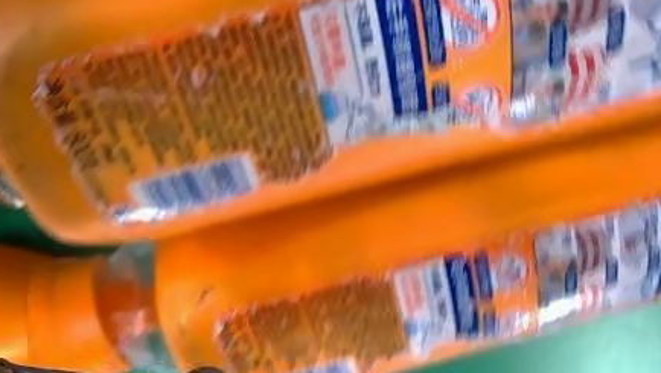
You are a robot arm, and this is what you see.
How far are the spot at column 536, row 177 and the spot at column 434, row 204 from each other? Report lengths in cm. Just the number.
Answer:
3.5
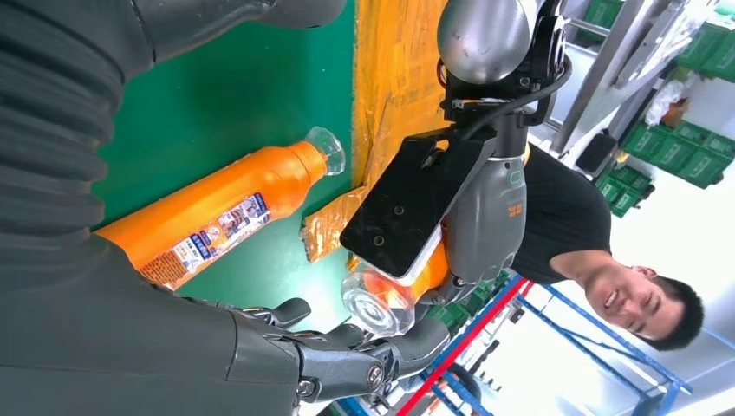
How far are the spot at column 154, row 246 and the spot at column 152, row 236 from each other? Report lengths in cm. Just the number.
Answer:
0.9
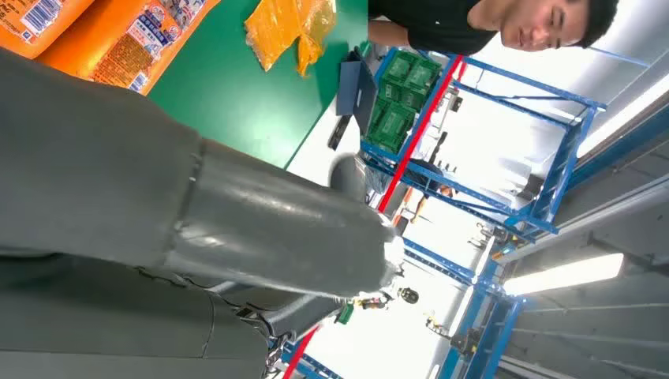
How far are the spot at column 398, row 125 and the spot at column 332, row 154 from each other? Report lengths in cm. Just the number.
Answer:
152.2
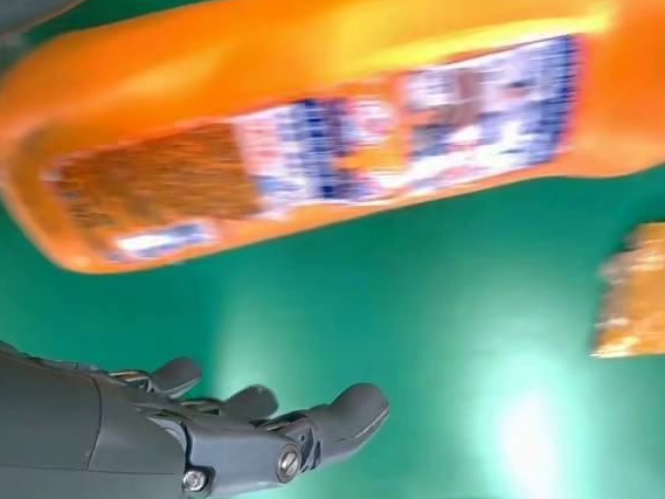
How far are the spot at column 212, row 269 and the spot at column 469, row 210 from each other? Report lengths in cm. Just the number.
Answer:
13.4
